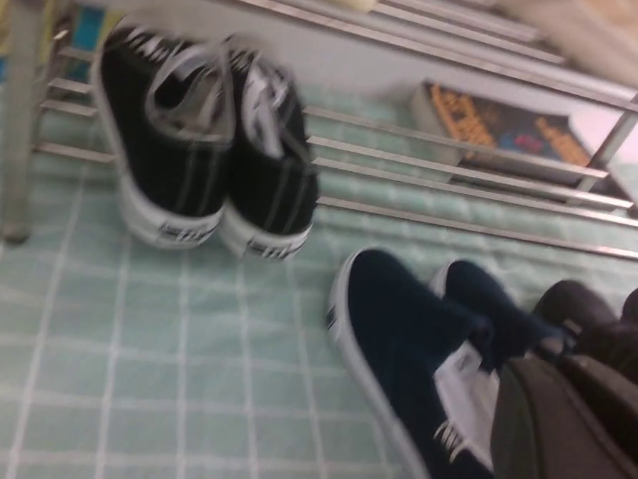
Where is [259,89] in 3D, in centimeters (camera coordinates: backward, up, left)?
(-48.1, 11.1, 4.4)

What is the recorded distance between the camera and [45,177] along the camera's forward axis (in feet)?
1.842

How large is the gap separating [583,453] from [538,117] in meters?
0.928

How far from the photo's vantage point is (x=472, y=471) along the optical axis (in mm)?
396

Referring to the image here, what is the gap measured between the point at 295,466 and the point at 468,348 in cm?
15.0

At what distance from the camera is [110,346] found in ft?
1.486

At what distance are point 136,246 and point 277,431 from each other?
0.648 ft

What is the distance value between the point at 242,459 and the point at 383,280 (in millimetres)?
185

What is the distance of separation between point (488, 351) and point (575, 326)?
5.14 inches

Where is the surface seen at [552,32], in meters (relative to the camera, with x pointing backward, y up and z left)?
(-0.541, 0.170, -0.191)

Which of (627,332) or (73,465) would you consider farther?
(627,332)

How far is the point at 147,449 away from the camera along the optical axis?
15.91 inches

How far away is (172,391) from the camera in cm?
44.2

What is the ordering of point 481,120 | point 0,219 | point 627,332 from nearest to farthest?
1. point 0,219
2. point 627,332
3. point 481,120

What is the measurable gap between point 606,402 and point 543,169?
0.746m

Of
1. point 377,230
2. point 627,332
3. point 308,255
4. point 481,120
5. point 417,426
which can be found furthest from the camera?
point 481,120

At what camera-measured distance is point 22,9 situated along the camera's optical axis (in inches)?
15.13

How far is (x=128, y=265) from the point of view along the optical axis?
0.516 metres

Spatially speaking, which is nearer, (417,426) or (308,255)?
(417,426)

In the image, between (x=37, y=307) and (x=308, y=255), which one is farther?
(x=308, y=255)

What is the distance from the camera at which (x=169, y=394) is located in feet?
1.443

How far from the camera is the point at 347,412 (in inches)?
18.85

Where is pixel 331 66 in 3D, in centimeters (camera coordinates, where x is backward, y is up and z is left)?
(-88.0, 23.4, -1.7)
